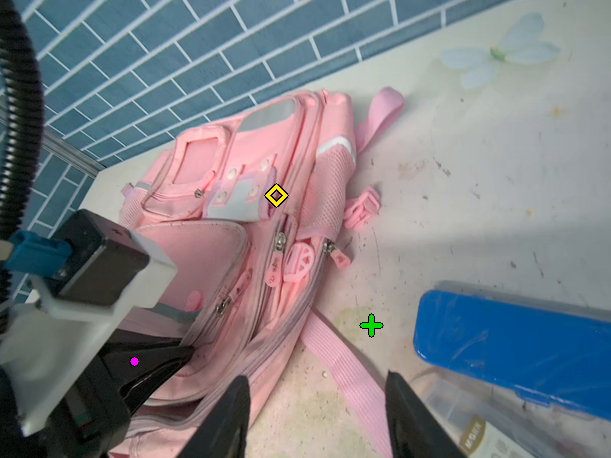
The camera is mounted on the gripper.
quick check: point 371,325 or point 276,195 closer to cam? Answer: point 371,325
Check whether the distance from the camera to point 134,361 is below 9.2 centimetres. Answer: No
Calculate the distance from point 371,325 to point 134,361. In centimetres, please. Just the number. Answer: 17.3
